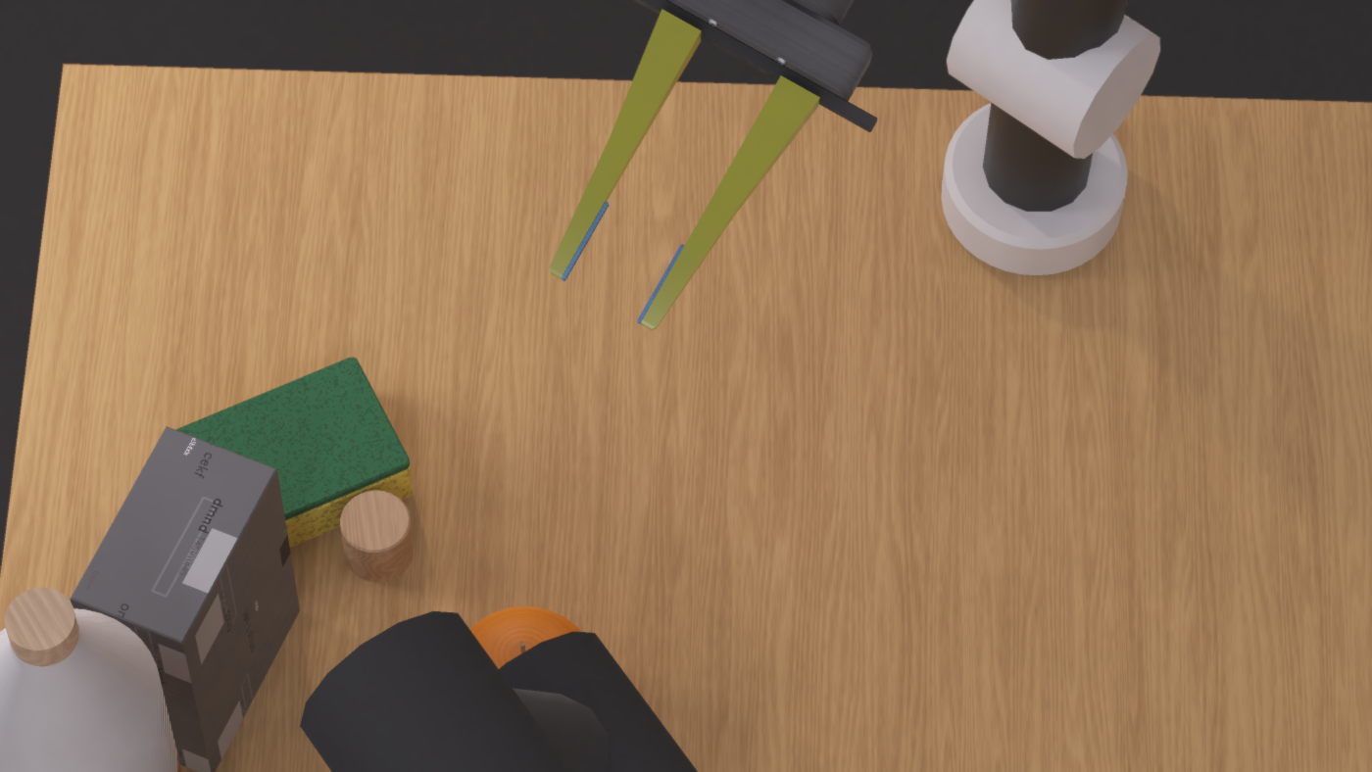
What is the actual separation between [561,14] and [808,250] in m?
0.918

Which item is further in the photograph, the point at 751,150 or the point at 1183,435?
the point at 1183,435

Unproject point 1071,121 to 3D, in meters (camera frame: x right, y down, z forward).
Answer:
(0.194, -0.133, 2.108)

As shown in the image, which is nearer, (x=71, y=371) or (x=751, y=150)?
(x=751, y=150)

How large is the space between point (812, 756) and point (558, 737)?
0.300m

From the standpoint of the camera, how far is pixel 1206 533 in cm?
216.8

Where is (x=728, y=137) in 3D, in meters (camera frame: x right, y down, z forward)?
(0.023, -0.136, 2.285)

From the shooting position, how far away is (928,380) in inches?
87.06

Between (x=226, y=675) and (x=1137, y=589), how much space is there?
1.540 feet

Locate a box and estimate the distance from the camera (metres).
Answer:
(199, 584), 1.976 metres

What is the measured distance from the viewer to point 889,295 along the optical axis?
2.237m

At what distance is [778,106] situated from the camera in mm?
1810

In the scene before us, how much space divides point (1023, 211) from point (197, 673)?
52.2 centimetres

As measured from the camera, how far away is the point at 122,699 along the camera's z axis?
1836 millimetres

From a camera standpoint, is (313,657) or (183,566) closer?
(183,566)

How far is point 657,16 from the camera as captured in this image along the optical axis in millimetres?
3131

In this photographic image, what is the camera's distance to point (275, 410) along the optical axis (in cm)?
215.6

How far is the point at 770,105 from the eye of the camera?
1.810m
